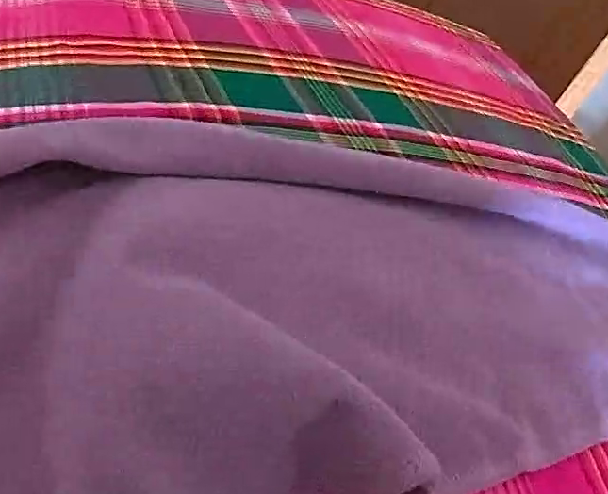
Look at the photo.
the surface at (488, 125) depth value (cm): 36.8
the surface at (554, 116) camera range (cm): 45.7
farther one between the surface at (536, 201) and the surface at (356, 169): surface at (536, 201)
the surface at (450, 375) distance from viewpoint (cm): 19.0
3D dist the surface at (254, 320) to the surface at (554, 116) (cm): 40.0
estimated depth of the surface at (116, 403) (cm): 12.8
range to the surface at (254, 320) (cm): 15.9
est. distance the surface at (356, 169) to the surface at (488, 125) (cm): 17.4
